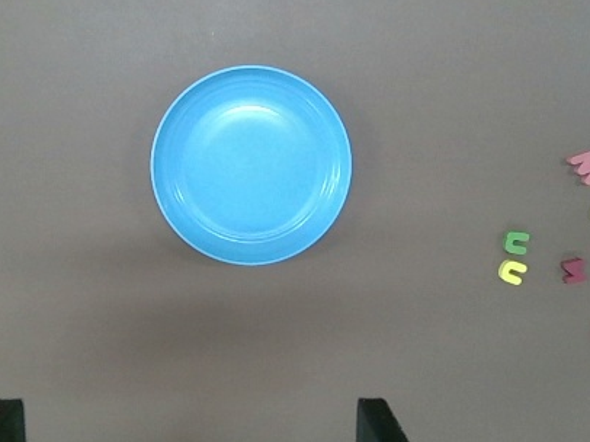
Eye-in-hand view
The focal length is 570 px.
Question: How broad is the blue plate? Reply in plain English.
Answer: I'd say 19.6 centimeters.

